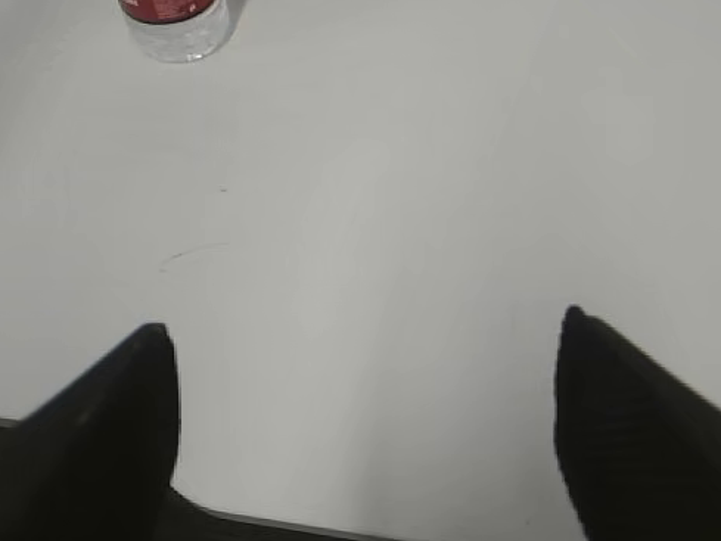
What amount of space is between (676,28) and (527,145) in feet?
0.46

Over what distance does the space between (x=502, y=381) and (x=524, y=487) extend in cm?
4.6

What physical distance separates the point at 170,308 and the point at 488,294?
0.515 feet

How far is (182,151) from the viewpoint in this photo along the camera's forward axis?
1.351 ft

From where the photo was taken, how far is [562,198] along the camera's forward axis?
38.2cm

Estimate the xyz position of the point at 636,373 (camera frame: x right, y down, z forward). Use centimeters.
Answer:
(3.7, 1.4, 9.7)

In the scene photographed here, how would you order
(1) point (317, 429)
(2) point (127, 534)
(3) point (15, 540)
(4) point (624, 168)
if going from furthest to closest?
(4) point (624, 168), (1) point (317, 429), (2) point (127, 534), (3) point (15, 540)

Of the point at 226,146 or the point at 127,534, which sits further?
the point at 226,146

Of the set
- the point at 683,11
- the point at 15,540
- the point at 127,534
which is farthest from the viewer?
the point at 683,11

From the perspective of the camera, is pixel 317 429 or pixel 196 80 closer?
pixel 317 429

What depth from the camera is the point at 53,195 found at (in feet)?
1.31

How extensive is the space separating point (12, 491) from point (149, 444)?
3.3 cm

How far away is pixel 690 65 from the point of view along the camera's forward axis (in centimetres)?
42.7

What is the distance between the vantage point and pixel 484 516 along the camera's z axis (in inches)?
12.05

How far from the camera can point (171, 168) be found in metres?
0.41

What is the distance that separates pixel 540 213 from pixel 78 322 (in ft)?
0.79

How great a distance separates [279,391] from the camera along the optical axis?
33.8 cm

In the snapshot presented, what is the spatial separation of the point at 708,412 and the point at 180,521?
263 mm

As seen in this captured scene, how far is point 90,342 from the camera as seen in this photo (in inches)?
13.96

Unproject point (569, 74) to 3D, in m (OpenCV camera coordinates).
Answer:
(0.126, -0.118, 0.428)

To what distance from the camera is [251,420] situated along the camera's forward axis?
0.33 meters

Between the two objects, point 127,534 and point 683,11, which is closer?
point 127,534

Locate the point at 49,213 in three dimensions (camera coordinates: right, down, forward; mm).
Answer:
(-168, -31, 395)
